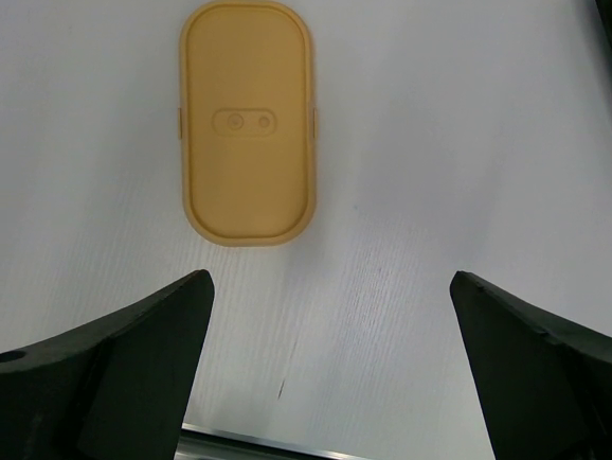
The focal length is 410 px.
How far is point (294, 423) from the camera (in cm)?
32.6
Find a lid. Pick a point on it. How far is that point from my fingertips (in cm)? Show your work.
Where the fingertips would meet: at (335, 284), depth ~ 14.9 cm
Lid: at (247, 121), depth ~ 31.3 cm
Forward = object depth - fingertip depth = 31.3 - 14.9 = 16.4 cm
Right of the fingertips ~ -6.9 cm
Down from the fingertips ~ -10.2 cm
Total distance = sqrt(forward**2 + right**2 + down**2) = sqrt(16.4**2 + (-6.9)**2 + (-10.2)**2) = 20.5 cm
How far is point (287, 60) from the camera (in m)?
0.316
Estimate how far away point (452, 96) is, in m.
0.335
